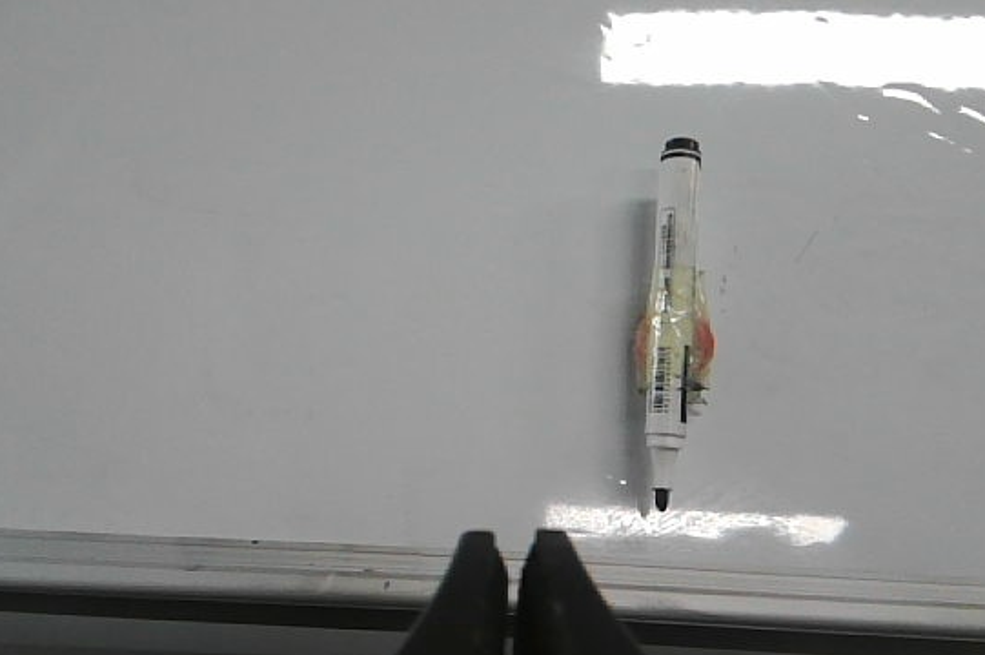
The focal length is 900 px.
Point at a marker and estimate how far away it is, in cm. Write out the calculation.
Position in the image: (672, 344)
Opposite edges: (641, 324), (709, 324)
Span in the image = 709 - 641 = 68 px
Actual span ≈ 2.6 cm
Distance from the camera = focal length × actual span / span in the image = 900 × 2.6 / 68 = 34.4 cm
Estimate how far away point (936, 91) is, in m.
0.373
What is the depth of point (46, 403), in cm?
32.5
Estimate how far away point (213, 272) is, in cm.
34.1
